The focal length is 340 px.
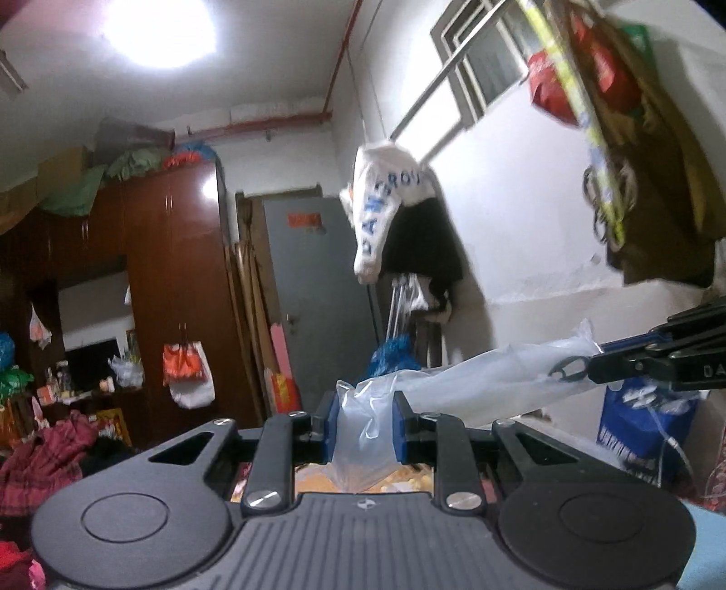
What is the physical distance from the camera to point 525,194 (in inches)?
36.39

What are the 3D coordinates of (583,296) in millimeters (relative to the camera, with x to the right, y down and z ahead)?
(599, -73, 785)

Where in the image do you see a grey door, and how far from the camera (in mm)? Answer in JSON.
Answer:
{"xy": [322, 309], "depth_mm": 2652}

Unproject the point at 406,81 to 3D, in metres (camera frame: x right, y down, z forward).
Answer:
(0.217, -1.230, 1.395)

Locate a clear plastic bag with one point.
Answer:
(481, 386)

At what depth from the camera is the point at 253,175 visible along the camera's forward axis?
271.0cm

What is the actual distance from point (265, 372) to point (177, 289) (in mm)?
896

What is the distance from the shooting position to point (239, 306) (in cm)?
235.5

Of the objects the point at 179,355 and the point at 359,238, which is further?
the point at 179,355

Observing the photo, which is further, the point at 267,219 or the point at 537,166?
the point at 267,219

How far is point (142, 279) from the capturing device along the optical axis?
200.8 centimetres

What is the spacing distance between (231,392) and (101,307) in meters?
1.506

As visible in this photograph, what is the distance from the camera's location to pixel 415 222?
132.7cm

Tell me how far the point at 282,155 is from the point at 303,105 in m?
0.528

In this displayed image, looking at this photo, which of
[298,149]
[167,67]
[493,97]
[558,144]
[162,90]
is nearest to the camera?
[558,144]

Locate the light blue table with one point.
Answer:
(703,545)

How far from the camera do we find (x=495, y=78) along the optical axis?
0.944m

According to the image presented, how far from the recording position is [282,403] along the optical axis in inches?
94.84

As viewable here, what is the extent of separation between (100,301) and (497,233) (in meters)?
3.010

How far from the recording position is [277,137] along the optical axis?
2.754 meters
